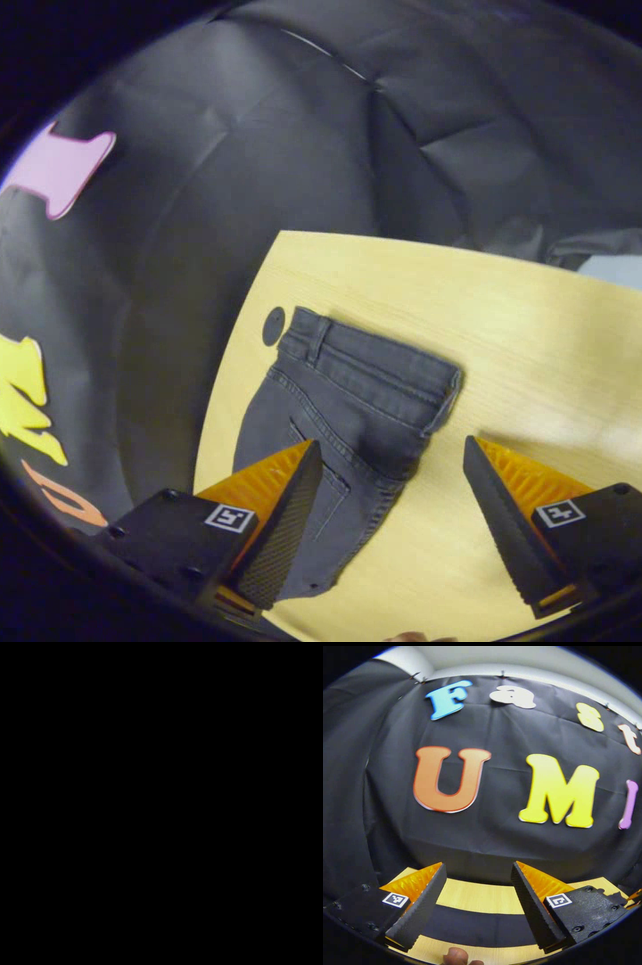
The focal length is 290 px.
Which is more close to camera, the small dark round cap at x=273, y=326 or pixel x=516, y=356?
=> Pixel x=516, y=356
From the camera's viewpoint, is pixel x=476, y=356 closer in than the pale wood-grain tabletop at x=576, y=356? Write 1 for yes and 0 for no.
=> 0
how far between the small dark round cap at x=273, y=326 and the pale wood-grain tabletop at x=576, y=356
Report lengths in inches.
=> 12.9 in
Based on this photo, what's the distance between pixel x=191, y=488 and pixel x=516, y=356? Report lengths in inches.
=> 30.9 in
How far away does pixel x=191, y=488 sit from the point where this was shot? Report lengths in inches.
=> 22.3 in
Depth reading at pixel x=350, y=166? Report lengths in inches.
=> 18.9 in
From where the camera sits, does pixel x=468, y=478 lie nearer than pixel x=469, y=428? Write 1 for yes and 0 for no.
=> 1
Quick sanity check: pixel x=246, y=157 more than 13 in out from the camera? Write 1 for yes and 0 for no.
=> 1
